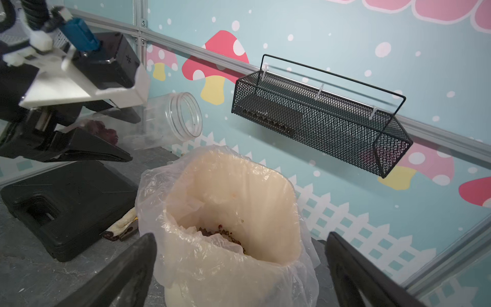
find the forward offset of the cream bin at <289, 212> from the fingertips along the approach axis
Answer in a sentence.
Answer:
The axial distance from the jaws to the cream bin at <289, 212> is 6.6 inches.
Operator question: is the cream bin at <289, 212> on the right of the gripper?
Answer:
Yes.
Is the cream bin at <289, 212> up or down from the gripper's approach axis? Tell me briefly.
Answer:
Go down.
